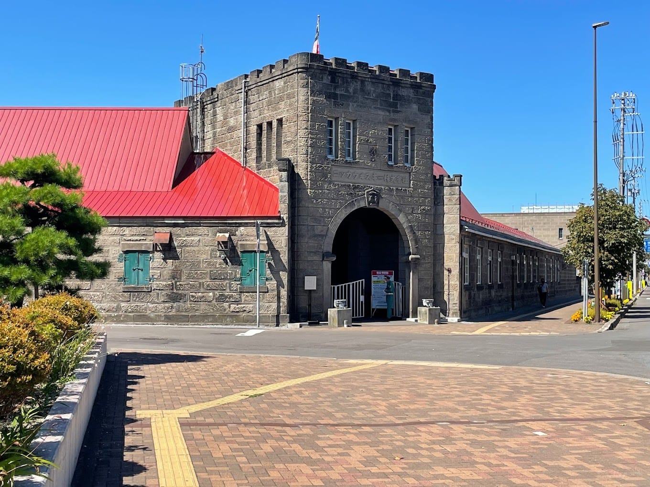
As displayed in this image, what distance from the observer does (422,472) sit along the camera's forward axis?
21.9ft

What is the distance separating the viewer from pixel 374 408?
9.62m

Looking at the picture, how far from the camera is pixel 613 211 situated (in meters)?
31.2

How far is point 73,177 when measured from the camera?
13.9m

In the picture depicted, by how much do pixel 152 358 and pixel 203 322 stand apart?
10264 millimetres

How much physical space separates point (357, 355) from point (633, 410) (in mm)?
7423

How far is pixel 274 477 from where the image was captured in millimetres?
6430

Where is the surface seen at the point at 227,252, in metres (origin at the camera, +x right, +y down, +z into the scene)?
(-3.32, 0.30, 24.89)

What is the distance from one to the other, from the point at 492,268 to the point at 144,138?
17.6 metres

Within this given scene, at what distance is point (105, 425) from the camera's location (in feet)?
27.2

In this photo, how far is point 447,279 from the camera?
28.7 m

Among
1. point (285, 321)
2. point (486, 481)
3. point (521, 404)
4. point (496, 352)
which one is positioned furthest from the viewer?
point (285, 321)

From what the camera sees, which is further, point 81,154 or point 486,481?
point 81,154

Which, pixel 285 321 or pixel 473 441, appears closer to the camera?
pixel 473 441

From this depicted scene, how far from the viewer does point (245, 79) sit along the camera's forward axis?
28656 mm

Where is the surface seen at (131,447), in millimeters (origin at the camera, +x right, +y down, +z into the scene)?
(-1927, 2036, 7305)

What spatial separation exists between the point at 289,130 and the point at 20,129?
35.6 feet

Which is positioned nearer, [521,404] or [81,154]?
[521,404]

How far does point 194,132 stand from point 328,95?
8.67 m

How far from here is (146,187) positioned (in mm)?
26719

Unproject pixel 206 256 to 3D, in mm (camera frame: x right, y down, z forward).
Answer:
(-4030, 431, 24969)

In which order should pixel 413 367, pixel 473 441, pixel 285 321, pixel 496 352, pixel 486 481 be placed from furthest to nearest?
pixel 285 321 > pixel 496 352 > pixel 413 367 > pixel 473 441 > pixel 486 481

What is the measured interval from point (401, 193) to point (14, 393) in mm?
23142
